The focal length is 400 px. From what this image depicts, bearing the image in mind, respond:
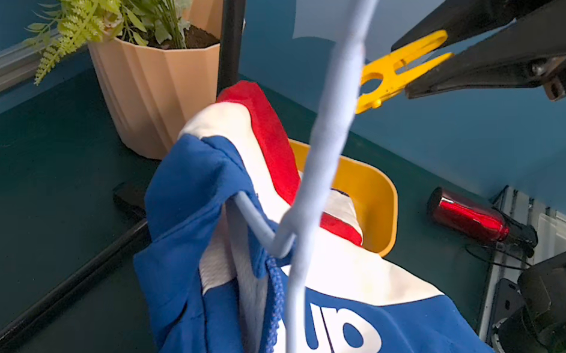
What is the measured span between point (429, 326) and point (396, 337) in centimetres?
4.2

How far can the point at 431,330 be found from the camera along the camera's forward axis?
0.875 feet

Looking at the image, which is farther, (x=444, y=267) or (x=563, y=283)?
(x=444, y=267)

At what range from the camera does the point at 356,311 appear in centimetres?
24.5

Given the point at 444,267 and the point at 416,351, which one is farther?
the point at 444,267

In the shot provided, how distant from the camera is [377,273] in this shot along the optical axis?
282 mm

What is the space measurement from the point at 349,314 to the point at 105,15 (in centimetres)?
31.4

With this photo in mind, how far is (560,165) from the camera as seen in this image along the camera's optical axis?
2.132 feet

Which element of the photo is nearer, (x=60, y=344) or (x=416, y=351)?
(x=416, y=351)

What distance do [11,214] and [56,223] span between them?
0.051 m

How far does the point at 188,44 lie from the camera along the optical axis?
56.3 centimetres

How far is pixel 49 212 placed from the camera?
497 mm

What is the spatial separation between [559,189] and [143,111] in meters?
0.673

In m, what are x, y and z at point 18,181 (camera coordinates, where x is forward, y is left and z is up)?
(0.519, 0.328, -0.007)

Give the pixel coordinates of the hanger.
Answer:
(333, 103)

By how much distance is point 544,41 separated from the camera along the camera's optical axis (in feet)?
0.584

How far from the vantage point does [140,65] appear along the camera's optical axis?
0.466 metres

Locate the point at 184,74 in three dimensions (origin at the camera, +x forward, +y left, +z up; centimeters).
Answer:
(48.2, 11.4, 10.9)
